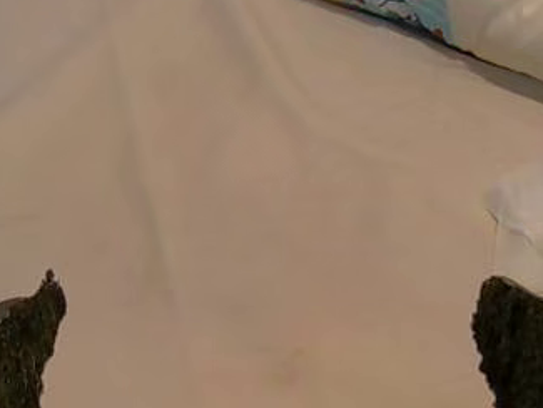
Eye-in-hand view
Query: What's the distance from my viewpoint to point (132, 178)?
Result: Around 50.1 centimetres.
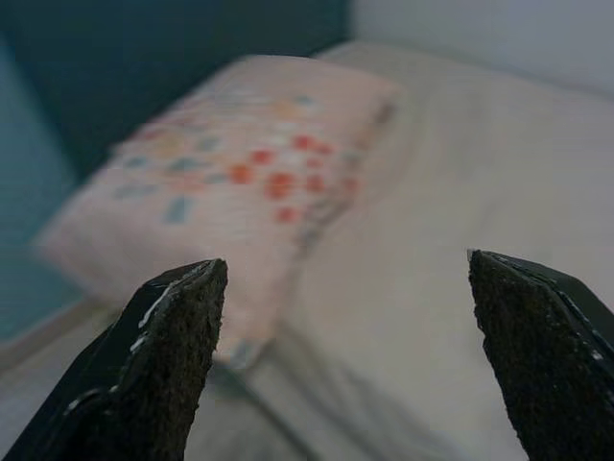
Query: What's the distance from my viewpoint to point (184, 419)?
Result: Around 7.9 centimetres.
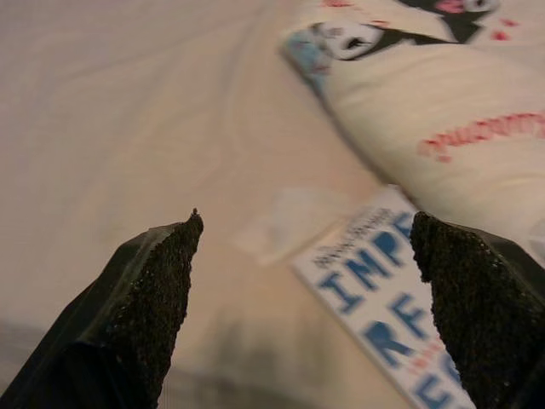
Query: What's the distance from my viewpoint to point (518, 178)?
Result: Around 31.2 centimetres.
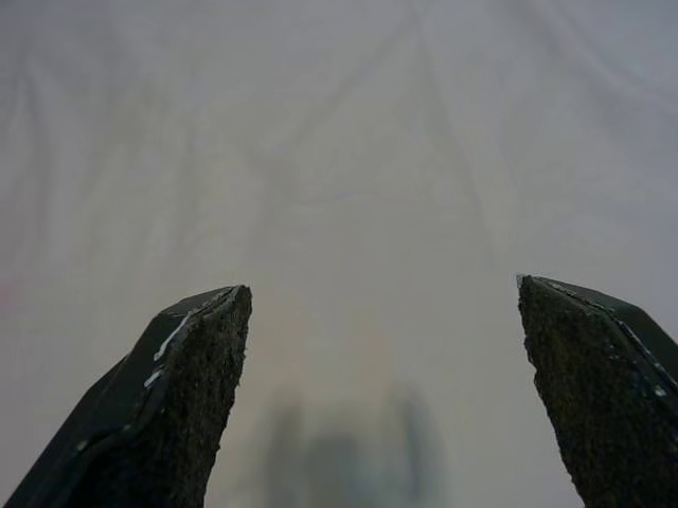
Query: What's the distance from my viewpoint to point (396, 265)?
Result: Around 32.0 centimetres.
